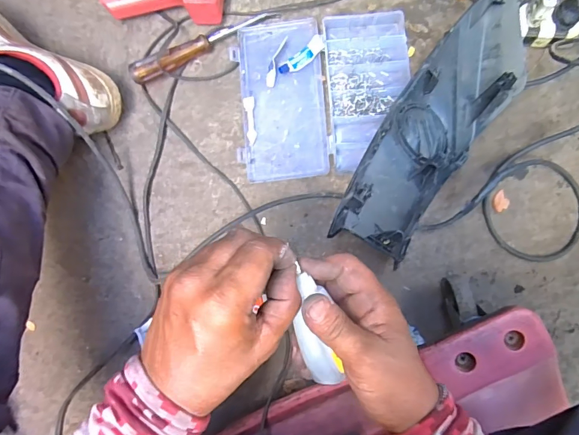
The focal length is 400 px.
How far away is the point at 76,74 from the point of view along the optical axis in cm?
47.2

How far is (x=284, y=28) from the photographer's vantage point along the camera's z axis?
536 mm

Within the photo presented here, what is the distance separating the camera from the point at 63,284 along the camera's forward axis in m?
0.53

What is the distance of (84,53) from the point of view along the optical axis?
1.841 ft

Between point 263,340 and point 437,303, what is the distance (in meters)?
0.30

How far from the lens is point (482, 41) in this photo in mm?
492

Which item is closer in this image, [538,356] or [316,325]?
[316,325]

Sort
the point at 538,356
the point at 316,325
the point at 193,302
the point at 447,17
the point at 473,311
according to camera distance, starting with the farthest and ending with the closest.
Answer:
the point at 447,17 > the point at 473,311 > the point at 538,356 > the point at 316,325 > the point at 193,302

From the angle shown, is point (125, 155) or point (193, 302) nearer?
point (193, 302)

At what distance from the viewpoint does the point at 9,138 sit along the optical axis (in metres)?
0.40

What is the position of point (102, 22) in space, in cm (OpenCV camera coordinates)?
(-25.9, -27.0, 56.8)

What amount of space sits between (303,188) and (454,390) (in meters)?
0.28

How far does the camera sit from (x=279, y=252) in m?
0.26

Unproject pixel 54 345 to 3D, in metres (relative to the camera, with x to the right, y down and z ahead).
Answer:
(-0.294, 0.160, 0.521)

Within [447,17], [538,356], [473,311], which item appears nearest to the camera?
[538,356]

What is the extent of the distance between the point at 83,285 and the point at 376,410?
0.41 meters

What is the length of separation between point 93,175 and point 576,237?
2.055ft

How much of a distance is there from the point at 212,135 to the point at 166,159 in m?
0.07

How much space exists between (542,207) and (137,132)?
21.12 inches

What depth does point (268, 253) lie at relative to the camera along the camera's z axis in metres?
0.25

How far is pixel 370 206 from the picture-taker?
0.45 m

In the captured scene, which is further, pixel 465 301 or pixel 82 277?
pixel 82 277

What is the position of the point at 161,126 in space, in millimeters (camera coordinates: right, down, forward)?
(-168, -120, 538)
